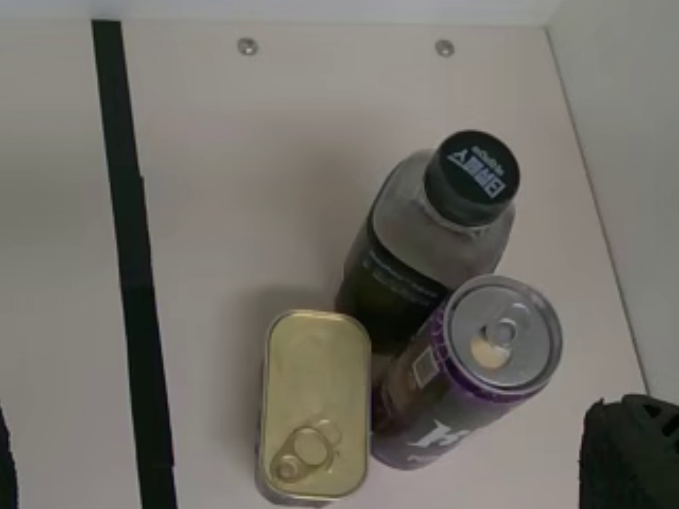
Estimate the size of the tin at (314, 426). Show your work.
Physical size ≈ 10.3 cm
Opposite edges: (311, 504), (319, 311)
Apparent size = √((319 − 311)² + (504 − 311)²) = 193 px
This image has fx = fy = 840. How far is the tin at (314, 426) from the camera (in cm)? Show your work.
Distance from the camera = focal length × physical size ÷ apparent size = 840 × 10.3 ÷ 193 = 44.8 cm
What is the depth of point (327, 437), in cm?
43.2
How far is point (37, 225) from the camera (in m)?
0.478
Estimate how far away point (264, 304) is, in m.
0.496
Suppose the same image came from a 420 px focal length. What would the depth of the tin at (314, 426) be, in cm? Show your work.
Distance from the camera = focal length × physical size ÷ apparent size = 420 × 10.3 ÷ 193 = 22.4 cm
